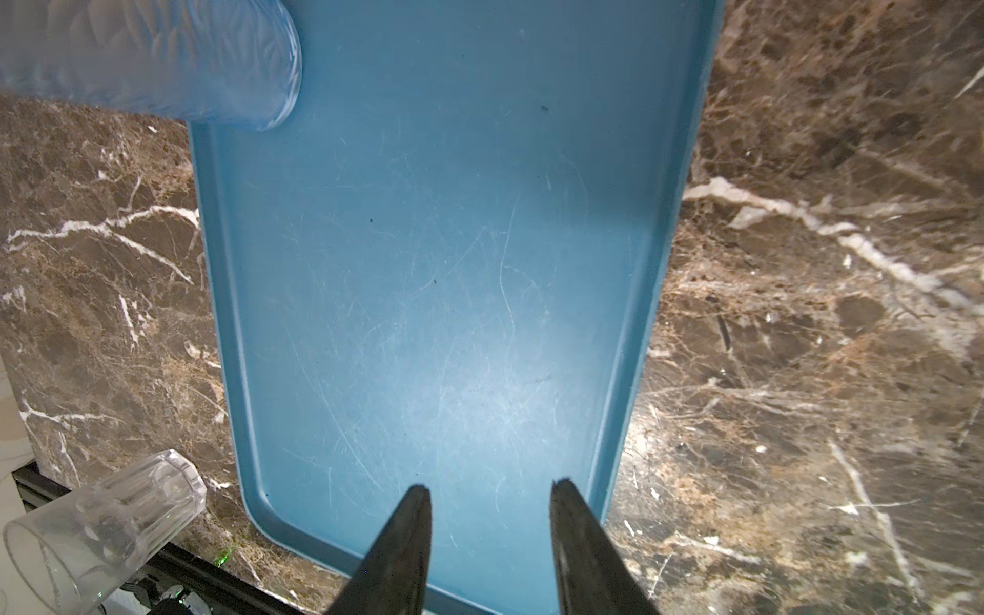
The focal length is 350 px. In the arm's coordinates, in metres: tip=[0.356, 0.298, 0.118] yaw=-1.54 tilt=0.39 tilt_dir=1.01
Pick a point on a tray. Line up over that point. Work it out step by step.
Tray: at (438, 231)
Spot straight below the gripper: (546, 359)
Gap right in the picture: about -0.059 m
Gap up in the picture: about 0.062 m
Picture right, in the arm's axes = (cos(yaw), sin(yaw)) = (cos(-1.54), sin(-1.54)) = (0.031, -1.000)
Picture up, in the arm's axes = (-sin(yaw), cos(yaw)) = (1.000, 0.031)
Move = gap right * picture right + gap up * picture up = -0.059 * (0.031, -1.000) + 0.062 * (1.000, 0.031) = (0.060, 0.061) m
Goal = tip + move = (0.356, 0.298) + (0.060, 0.061) = (0.416, 0.359) m
Distance to move = sqrt(0.060^2 + 0.061^2) = 0.086 m
Already lined up (within 0.02 m)? 0.086 >= 0.02, so no
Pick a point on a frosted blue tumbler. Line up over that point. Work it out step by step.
Frosted blue tumbler: at (196, 60)
Spot straight below the gripper: (546, 359)
Gap right in the picture: about -0.149 m
Gap up in the picture: about 0.131 m
Picture right, in the arm's axes = (cos(yaw), sin(yaw)) = (cos(-1.54), sin(-1.54)) = (0.031, -1.000)
Picture up, in the arm's axes = (-sin(yaw), cos(yaw)) = (1.000, 0.031)
Move = gap right * picture right + gap up * picture up = -0.149 * (0.031, -1.000) + 0.131 * (1.000, 0.031) = (0.126, 0.153) m
Goal = tip + move = (0.356, 0.298) + (0.126, 0.153) = (0.482, 0.451) m
Distance to move = sqrt(0.126^2 + 0.153^2) = 0.198 m
Already lined up (within 0.02 m)? 0.198 >= 0.02, so no
